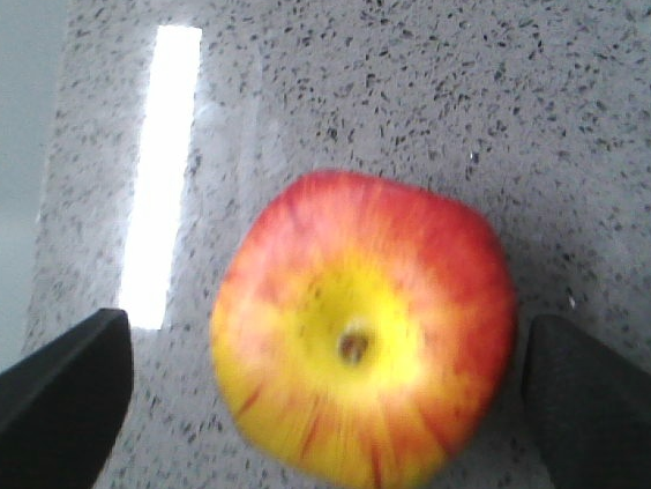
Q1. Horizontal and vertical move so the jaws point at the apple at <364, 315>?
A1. 0.3 inches right and 0.4 inches up.

